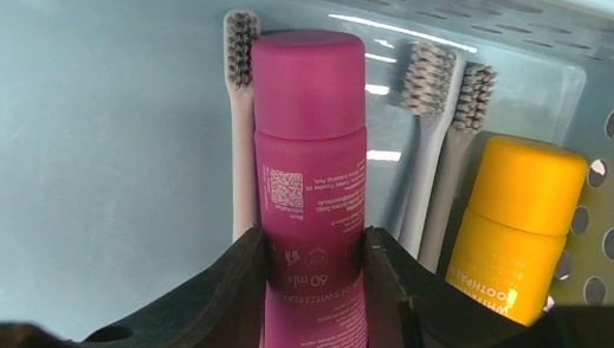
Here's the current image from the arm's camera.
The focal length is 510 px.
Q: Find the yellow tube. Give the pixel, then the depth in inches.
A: column 521, row 213, 5.4 inches
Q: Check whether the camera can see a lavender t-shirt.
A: No.
